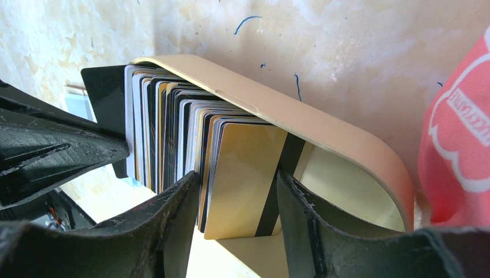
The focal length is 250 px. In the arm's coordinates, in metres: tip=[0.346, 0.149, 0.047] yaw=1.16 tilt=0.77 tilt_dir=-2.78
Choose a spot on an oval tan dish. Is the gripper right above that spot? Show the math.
Oval tan dish: pixel (375, 198)
Going straight down, the gripper lands at: (238, 175)
Error right in the picture ≈ 0.071 m
Error up in the picture ≈ -0.006 m
Picture right, in the arm's axes = (cos(yaw), sin(yaw)) = (cos(1.16), sin(1.16)) = (0.399, 0.917)
Picture up, in the arm's axes = (-sin(yaw), cos(yaw)) = (-0.917, 0.399)
Move = error right × picture right + error up × picture up = 0.071 × (0.399, 0.917) + (-0.006) × (-0.917, 0.399) = (0.034, 0.063) m
Target = tip + move = (0.346, 0.149) + (0.034, 0.063) = (0.380, 0.212) m
Distance to move = √(0.034² + 0.063²) = 0.072 m
Lined up (within 0.02 m)? 0.072 ≥ 0.02, so no
